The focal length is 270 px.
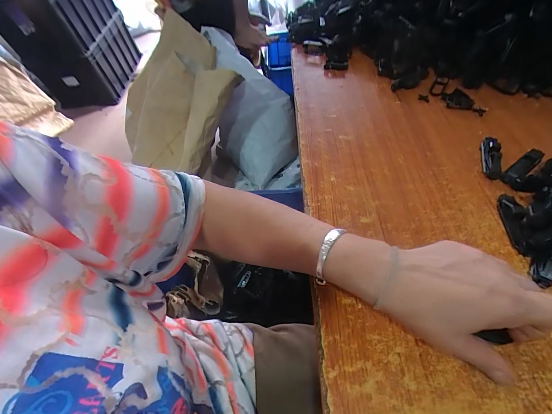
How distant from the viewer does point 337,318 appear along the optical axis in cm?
27.3

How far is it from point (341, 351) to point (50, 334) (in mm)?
222

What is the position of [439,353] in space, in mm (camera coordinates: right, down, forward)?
(146, 131, 246)

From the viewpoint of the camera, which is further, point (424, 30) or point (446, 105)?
point (424, 30)

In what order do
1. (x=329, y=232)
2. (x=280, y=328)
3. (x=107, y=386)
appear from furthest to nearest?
(x=280, y=328)
(x=329, y=232)
(x=107, y=386)

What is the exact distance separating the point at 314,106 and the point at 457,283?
37.8cm

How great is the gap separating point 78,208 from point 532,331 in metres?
0.361

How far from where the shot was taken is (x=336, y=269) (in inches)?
9.25

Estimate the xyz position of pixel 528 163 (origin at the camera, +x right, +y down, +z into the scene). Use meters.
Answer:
(0.332, -0.057, 0.361)

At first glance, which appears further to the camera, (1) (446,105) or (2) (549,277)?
(1) (446,105)

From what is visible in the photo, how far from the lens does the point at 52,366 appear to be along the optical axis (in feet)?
0.524

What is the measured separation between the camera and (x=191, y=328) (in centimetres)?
40.8

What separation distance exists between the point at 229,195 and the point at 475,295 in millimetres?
237

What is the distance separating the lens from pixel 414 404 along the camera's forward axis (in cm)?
22.6

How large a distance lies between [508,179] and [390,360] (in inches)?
11.17

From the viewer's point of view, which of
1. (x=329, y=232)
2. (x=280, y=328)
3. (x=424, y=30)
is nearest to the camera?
(x=329, y=232)

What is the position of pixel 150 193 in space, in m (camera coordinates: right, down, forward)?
(-0.116, -0.012, 0.253)

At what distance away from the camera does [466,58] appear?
508 millimetres

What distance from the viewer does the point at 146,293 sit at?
0.946 ft

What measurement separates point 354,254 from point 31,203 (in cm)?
23.6

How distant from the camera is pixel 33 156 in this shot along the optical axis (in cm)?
19.1

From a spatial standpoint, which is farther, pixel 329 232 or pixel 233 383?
pixel 233 383

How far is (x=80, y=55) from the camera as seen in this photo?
174.7cm
